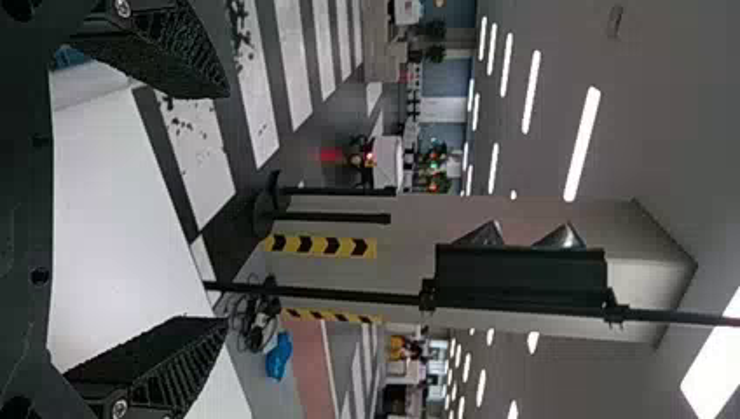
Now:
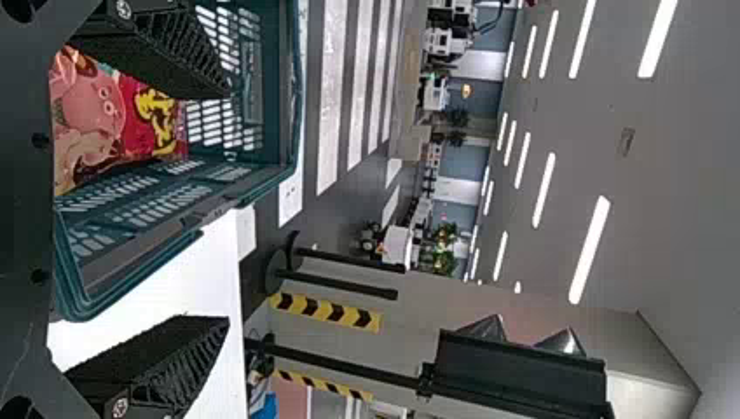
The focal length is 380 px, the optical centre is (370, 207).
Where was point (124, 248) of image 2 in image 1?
out of view
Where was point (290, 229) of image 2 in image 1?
[270, 169]
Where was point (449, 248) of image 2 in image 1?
[442, 169]
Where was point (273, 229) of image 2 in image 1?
[251, 172]
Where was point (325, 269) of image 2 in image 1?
[314, 204]
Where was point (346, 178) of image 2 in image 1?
[323, 109]
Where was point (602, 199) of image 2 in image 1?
[593, 91]
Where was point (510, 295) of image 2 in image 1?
[505, 202]
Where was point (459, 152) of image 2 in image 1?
[441, 69]
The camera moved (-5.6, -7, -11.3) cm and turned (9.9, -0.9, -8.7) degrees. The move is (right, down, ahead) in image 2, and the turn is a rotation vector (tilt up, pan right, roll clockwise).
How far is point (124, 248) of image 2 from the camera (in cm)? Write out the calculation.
Match in image 1: out of view, so can't triangulate
Depth by eye ≈ 25.0 cm
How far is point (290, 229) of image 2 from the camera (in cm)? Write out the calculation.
Match in image 1: (270, 169)
Lens distortion: small
Without the rotation = (270, 169) rotated by (-9.9, 0.9, 8.7) degrees = (279, 220)
Parallax in x = 279 - 290 = -11 px
Pixels from centre = 279 - 370 = -91 px
Depth = (focal length * move right - pixels from centre * move ahead) / parallax = (380 * (-5.6) - (-91) * (-11.3)) / (-11) = (-2128 - 1028.3) / (-11) = -3156.3 / (-11) = 286.9 cm
